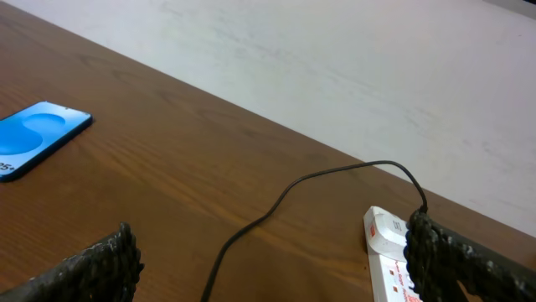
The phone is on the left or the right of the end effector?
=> left
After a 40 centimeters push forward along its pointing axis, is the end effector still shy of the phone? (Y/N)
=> N
